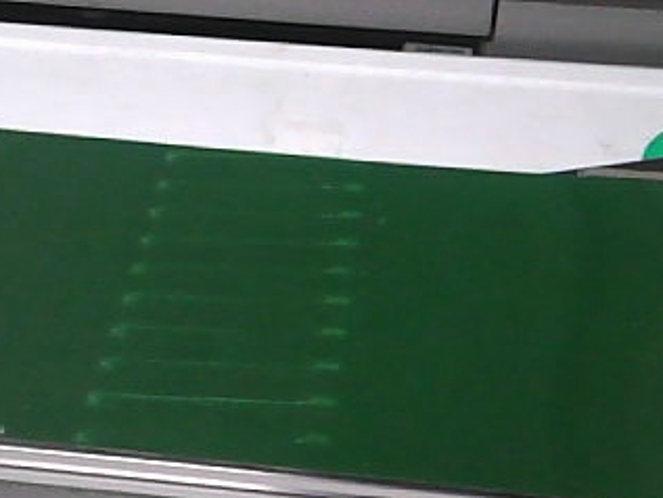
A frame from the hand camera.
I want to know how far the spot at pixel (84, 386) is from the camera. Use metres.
about 0.333 m

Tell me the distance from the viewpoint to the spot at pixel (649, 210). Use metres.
about 0.393 m

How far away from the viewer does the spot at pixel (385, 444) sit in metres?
about 0.319 m

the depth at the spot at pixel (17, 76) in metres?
about 0.566 m

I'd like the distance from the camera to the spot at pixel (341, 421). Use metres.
about 0.324 m

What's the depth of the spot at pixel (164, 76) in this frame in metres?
about 0.567 m

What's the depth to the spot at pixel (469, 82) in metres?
about 0.564 m

